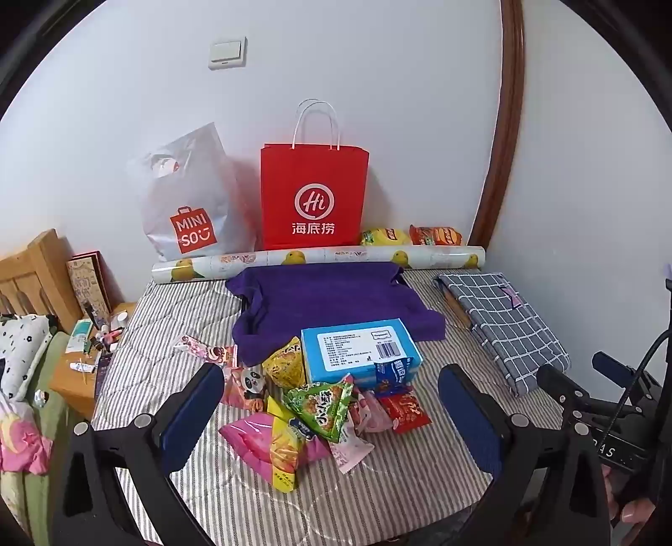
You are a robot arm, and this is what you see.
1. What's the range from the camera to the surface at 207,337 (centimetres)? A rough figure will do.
About 41 cm.
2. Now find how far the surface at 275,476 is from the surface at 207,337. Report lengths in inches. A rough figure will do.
Roughly 10 in in a straight line.
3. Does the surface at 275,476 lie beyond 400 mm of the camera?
no
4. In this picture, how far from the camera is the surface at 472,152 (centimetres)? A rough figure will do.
I'd estimate 62 cm.
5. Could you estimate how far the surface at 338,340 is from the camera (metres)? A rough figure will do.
0.35 m from the camera.
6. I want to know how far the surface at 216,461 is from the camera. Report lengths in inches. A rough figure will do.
Roughly 10 in from the viewpoint.
